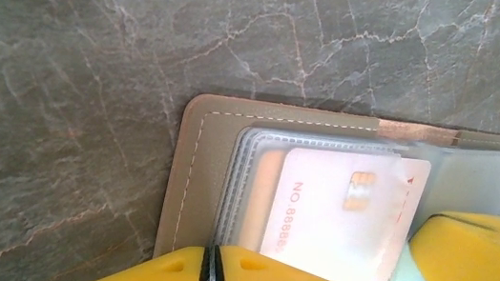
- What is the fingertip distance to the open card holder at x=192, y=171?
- From the fingertips, the distance to the open card holder at x=192, y=171 comes to 2.5 centimetres.
